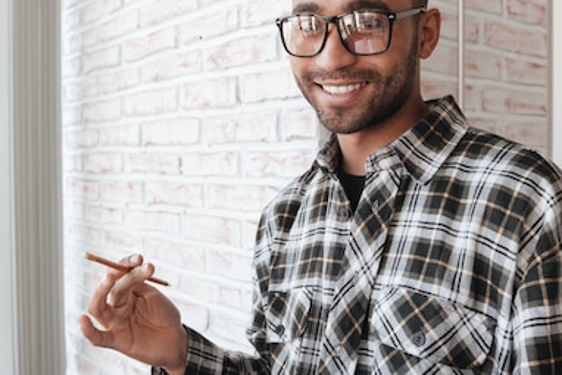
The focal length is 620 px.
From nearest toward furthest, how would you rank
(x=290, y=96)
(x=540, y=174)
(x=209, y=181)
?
(x=540, y=174) → (x=290, y=96) → (x=209, y=181)

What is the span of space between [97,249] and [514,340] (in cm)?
154

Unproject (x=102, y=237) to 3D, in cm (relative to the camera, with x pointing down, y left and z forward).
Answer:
(15, 55, 194)

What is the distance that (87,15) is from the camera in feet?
6.53

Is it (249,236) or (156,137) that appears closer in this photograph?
(249,236)

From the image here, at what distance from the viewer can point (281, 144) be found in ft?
4.07

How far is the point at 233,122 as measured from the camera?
1.37 meters

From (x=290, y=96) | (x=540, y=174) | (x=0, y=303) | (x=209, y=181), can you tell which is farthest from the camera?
(x=0, y=303)

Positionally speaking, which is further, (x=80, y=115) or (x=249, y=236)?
(x=80, y=115)

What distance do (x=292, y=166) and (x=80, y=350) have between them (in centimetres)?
122

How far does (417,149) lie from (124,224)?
3.92 ft

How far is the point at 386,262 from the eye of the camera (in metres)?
0.79

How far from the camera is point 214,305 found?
144cm

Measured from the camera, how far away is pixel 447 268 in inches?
29.4

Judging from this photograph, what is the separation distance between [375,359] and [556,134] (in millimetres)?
1707

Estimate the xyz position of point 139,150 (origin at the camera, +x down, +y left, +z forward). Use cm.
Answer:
(-10, 39, 174)

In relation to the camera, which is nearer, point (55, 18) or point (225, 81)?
point (225, 81)

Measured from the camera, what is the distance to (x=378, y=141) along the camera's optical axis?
86 cm

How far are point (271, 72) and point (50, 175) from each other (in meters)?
0.98

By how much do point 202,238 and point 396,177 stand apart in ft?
2.50

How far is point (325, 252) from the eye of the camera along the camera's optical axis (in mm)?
849

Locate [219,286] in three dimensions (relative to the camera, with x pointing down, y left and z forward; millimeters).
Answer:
(224, 138, 1427)

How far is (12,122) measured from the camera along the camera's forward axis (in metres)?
1.84
